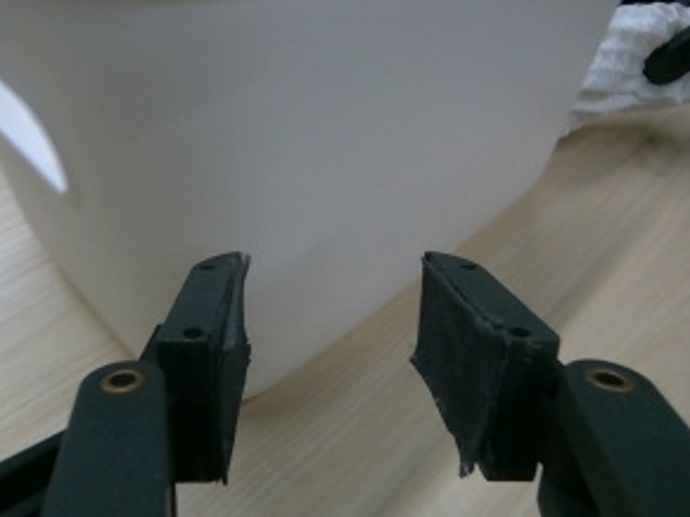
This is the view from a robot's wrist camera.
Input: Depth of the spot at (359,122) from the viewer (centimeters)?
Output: 14.9
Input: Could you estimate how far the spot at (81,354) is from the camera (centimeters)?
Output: 20.1
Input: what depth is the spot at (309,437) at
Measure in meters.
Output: 0.187
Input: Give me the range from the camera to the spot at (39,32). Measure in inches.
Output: 3.9
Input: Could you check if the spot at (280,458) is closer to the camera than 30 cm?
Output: yes
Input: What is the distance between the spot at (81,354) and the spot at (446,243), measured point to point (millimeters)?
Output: 173
